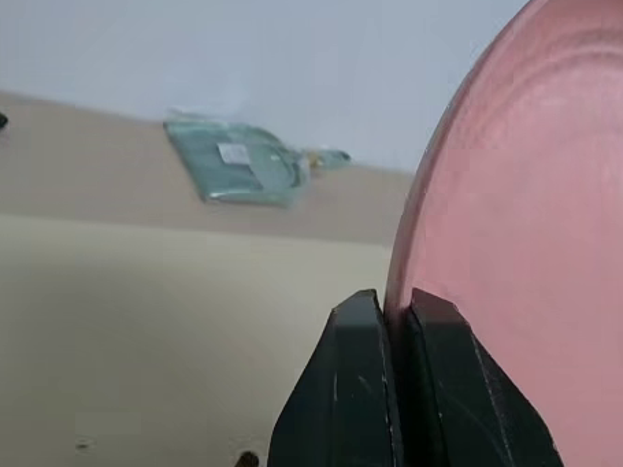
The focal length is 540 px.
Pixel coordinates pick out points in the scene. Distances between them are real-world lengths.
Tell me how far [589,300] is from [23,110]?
49.7cm

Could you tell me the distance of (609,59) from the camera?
14.7cm

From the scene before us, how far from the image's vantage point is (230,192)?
52.1cm

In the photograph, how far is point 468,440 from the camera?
6.2 centimetres

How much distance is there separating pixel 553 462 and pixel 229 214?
45.8 centimetres

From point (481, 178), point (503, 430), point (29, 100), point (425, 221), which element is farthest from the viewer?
point (29, 100)

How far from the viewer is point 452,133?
95 mm

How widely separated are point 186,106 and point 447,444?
0.58 metres

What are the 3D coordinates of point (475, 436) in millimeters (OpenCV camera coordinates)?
(20, 24, 62)

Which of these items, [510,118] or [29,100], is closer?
[510,118]

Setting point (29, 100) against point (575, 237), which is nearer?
point (575, 237)

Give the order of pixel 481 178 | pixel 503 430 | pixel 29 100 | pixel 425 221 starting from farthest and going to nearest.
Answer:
pixel 29 100 → pixel 481 178 → pixel 425 221 → pixel 503 430

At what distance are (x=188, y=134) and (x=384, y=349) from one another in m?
0.53

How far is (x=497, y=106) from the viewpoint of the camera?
130mm

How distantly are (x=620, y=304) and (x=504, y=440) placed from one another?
120 mm

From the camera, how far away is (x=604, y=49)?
0.475ft

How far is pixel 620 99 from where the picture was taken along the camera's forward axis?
15.5 cm

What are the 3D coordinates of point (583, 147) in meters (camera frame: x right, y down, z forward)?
(0.077, -0.024, 0.151)

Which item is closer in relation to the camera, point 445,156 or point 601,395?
point 445,156

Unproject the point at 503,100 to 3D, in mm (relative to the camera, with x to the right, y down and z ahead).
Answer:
(47, -32, 131)

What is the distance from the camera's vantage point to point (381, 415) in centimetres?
6.4

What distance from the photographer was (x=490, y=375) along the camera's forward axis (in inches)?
2.77
